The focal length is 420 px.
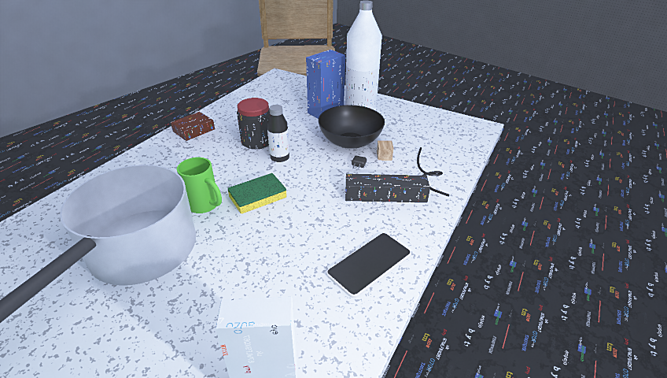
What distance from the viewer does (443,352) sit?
56.85 inches

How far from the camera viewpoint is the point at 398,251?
2.527 feet

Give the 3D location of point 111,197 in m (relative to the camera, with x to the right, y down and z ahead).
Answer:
(-0.429, 0.016, 0.803)

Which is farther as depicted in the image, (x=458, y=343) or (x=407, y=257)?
(x=458, y=343)

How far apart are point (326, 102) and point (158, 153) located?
460mm

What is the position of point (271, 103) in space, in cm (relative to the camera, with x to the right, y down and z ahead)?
(-18.7, -25.8, 125.8)

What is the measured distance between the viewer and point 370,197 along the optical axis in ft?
2.914

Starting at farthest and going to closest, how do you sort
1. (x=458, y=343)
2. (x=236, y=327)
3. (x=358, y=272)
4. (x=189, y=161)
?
1. (x=458, y=343)
2. (x=189, y=161)
3. (x=358, y=272)
4. (x=236, y=327)

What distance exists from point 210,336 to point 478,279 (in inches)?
52.18

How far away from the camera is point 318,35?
2.484 metres

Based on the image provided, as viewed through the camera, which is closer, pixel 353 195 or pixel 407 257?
pixel 407 257

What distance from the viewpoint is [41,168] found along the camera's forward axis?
2278 mm

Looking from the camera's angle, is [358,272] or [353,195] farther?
[353,195]

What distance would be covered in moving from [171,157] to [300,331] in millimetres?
593

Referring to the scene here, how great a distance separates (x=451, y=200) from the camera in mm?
903

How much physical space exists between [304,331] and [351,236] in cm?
22.5

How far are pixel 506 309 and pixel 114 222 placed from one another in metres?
1.389

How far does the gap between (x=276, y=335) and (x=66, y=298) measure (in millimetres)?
436

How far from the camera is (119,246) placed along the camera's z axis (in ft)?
2.150

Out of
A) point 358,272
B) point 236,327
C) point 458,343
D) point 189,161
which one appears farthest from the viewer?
point 458,343

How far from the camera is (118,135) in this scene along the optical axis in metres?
2.561

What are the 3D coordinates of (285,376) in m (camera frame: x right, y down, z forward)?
(-0.060, 0.237, 0.529)

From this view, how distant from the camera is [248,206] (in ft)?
2.810
